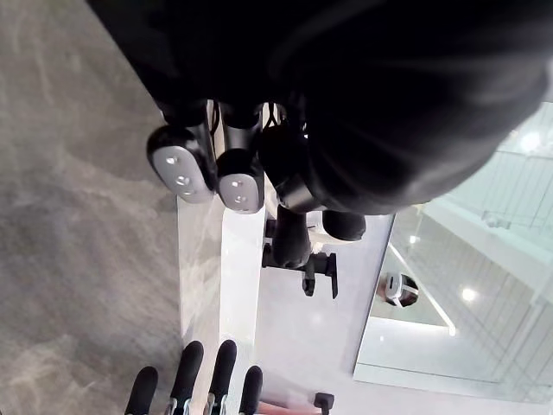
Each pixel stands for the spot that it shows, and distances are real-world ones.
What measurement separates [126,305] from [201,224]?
6.5cm

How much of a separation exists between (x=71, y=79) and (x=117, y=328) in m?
0.139

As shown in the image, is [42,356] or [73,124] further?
[42,356]

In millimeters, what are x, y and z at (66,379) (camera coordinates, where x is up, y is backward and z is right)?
(-105, -172, -142)

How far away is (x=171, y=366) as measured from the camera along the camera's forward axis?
0.165 metres

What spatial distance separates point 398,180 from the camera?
0.057 m

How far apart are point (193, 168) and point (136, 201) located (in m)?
0.058

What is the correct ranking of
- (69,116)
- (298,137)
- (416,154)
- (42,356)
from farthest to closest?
(42,356) → (69,116) → (298,137) → (416,154)

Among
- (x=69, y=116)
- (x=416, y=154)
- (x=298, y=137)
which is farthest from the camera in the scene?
(x=69, y=116)

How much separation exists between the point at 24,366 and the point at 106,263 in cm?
11.0

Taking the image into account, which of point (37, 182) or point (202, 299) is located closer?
point (37, 182)

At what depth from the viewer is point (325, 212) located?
0.119m

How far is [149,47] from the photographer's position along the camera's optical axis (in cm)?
5.7

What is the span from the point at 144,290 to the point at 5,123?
0.106m

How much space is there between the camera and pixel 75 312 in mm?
163

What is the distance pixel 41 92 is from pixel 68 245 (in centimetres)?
7.8

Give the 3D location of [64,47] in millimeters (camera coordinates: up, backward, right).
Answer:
(72, -109, -92)

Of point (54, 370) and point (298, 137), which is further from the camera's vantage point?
point (54, 370)

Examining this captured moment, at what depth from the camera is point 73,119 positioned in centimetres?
11.9

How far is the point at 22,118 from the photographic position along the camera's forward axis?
0.121 meters

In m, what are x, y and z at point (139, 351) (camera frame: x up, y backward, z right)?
(-0.084, -0.167, -0.091)

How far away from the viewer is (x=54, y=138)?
12.3 cm

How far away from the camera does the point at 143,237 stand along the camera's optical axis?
142 millimetres
